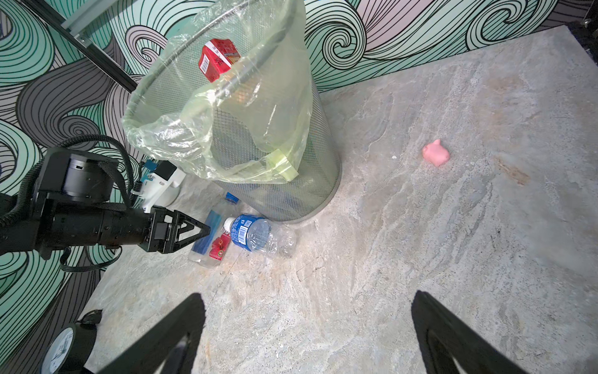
To tow the little pink pig @ (x=434, y=153) farther from the blue label @ (x=244, y=221), which way should the robot drag it, right or left?
right
Scanning the photo from top to bottom, which of the little pink pig @ (x=434, y=153) or the blue label @ (x=244, y=221) would you reach first?
the little pink pig
If one person said the blue label @ (x=244, y=221) is left of the little pink pig @ (x=434, y=153) and another said the little pink pig @ (x=434, y=153) is left of the blue label @ (x=244, y=221), which claim would be right, the first claim or the second claim?
the first claim
If a waterline drawn on the image rose steadily from its bottom edge, which of the blue label @ (x=244, y=221) or the little pink pig @ (x=434, y=153) would it reach last?
the little pink pig
